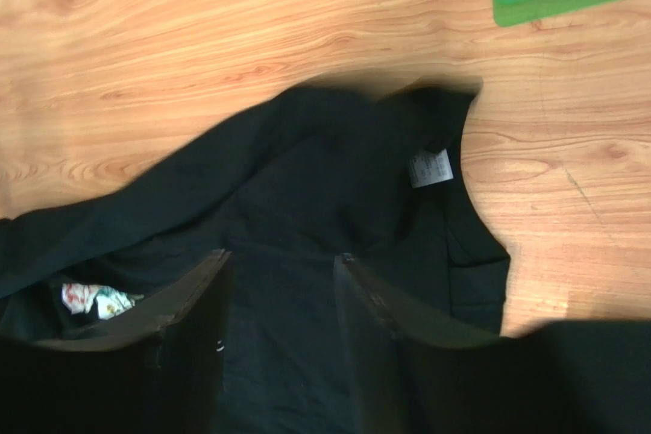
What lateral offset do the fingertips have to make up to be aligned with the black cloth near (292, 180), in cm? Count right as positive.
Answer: 0.7
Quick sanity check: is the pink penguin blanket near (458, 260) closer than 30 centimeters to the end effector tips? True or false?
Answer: no pink penguin blanket in view
